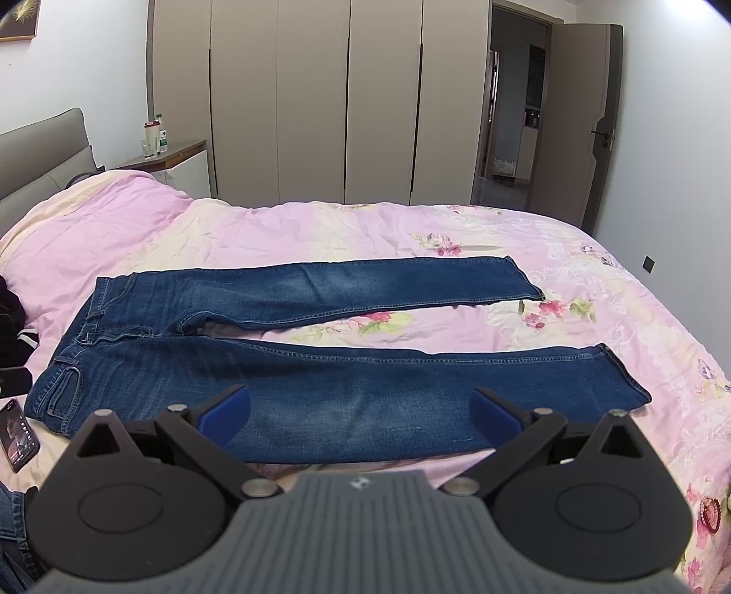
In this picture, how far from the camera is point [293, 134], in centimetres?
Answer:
188.2cm
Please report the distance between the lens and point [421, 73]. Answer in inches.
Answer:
66.4in
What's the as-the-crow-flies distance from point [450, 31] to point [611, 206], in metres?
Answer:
1.683m
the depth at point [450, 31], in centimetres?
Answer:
151.5cm
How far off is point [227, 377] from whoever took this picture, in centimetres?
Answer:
47.4cm
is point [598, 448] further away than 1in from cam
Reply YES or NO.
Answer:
YES
